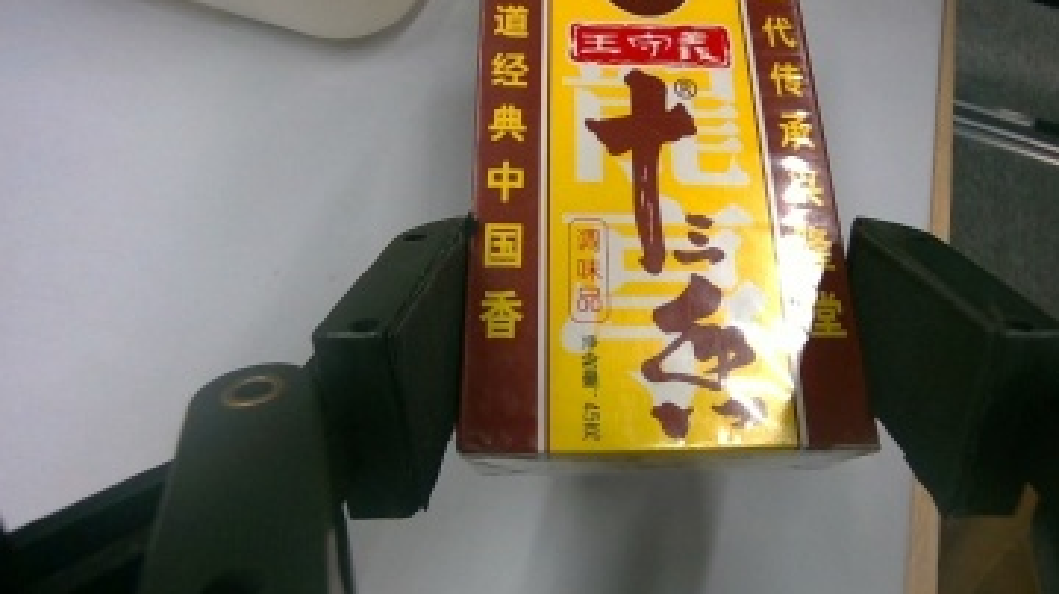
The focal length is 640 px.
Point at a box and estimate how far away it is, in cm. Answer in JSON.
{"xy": [663, 351], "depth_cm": 8.4}
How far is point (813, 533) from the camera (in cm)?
13.3
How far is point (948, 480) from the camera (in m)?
0.07
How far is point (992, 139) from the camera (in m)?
1.18
